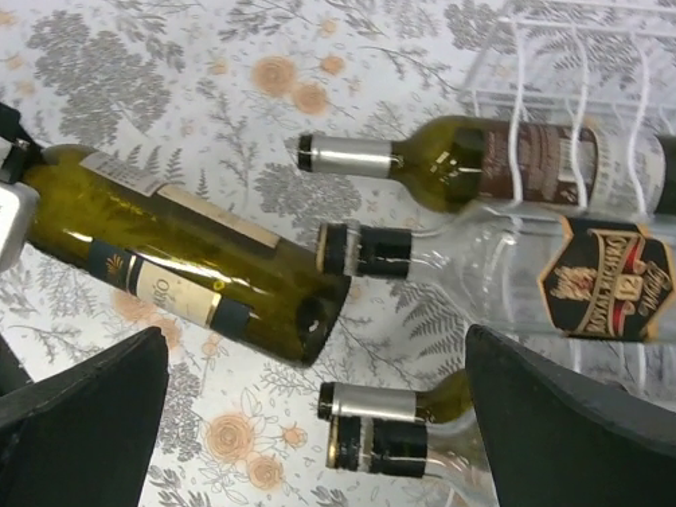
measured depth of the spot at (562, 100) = 19.5 inches
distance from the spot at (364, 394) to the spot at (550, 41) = 14.8 inches
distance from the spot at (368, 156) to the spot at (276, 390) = 8.3 inches
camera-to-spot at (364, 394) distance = 14.5 inches
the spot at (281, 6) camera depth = 19.8 inches
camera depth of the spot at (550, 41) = 19.9 inches
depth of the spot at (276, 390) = 17.7 inches
